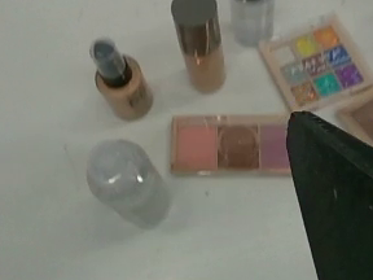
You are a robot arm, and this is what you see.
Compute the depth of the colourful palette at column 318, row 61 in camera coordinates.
~41.2 centimeters.
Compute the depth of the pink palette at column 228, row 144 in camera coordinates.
~39.4 centimeters.
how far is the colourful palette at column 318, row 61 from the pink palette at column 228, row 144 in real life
~10.2 centimeters.
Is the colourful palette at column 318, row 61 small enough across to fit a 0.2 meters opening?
Yes.
